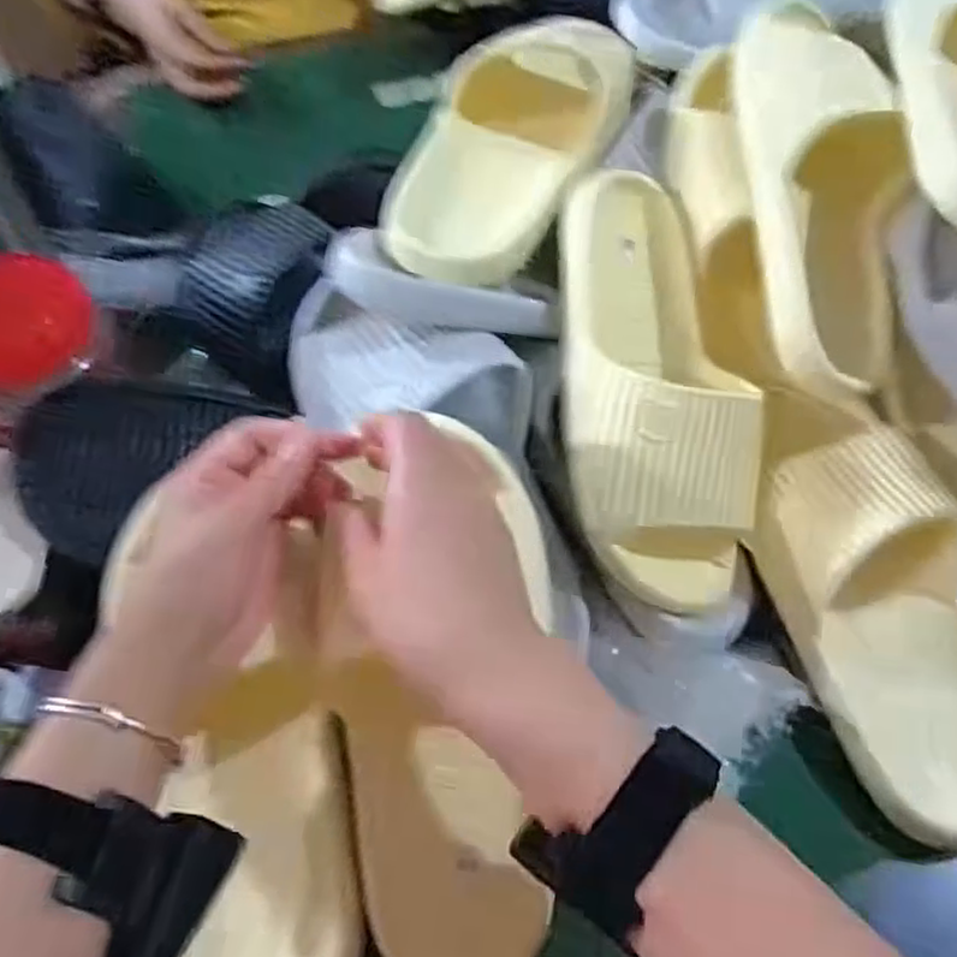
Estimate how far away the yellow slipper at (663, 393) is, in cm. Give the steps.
Opposite edges: (654, 180), (654, 609)
True size parallel to the image plane ≈ 23.8 cm
Size in pixels = 609 − 180 = 429 px
Focal length ≈ 830 px
Distance = focal length × true size / size in pixels = 830 × 23.8 / 429 = 46.0 cm
